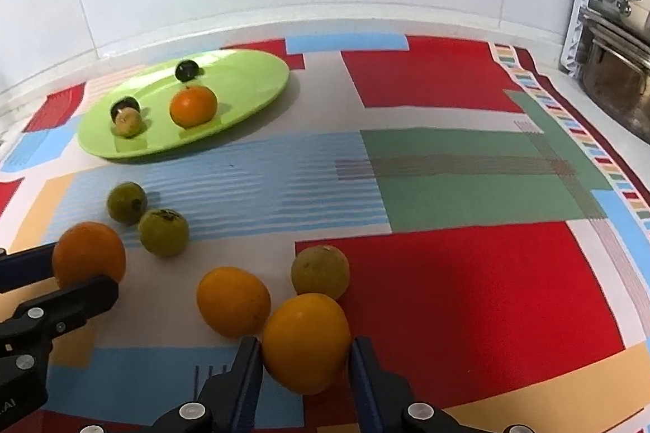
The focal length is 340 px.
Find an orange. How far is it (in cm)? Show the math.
Position in the image: (307, 332)
Opposite edges: (279, 382), (335, 301)
Apparent size = sqrt((335 - 279)^2 + (382 - 301)^2) = 98 px
True size ≈ 3.4 cm
Distance from the camera = focal length * true size / apparent size = 340 * 3.4 / 98 = 11.8 cm
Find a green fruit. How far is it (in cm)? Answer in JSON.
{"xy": [161, 228], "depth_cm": 17.4}
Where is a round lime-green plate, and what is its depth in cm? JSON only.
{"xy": [245, 82], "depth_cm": 31.3}
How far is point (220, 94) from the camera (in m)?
0.308
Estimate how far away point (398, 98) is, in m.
0.292
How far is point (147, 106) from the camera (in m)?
0.313
